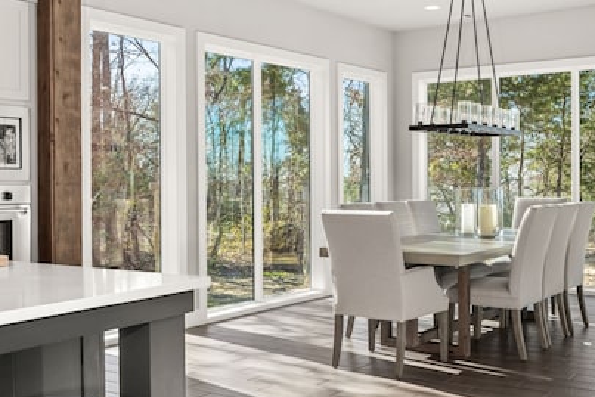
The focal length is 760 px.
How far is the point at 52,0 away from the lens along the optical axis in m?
4.21

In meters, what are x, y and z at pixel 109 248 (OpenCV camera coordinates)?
(-1.31, 0.35, 5.43)

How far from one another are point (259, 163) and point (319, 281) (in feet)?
4.76

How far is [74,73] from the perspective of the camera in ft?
14.3

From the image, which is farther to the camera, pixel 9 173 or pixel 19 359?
pixel 9 173

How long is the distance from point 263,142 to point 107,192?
174cm

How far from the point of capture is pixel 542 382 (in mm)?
4126

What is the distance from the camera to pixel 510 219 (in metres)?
7.66

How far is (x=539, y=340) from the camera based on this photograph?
5.08m

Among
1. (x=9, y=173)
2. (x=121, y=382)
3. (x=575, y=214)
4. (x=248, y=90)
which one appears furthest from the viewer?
(x=248, y=90)

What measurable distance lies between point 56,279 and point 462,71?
6.42 m

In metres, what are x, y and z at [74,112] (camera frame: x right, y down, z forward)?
(-1.26, -0.48, 4.36)

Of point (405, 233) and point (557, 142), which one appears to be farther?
point (557, 142)

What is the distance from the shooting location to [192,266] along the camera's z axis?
5.93 meters

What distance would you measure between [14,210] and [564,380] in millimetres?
3119

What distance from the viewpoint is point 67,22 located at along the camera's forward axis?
4.29m

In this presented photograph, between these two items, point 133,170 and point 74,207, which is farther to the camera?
point 133,170

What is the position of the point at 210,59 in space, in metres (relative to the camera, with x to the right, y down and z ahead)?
(-0.70, -1.12, 6.18)

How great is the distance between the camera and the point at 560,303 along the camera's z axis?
5.23m

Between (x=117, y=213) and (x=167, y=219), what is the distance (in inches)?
17.9

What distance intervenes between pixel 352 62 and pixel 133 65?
277cm

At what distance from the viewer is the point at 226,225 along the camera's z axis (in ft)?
20.7

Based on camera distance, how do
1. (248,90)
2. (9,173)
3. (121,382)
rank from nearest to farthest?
(121,382) < (9,173) < (248,90)
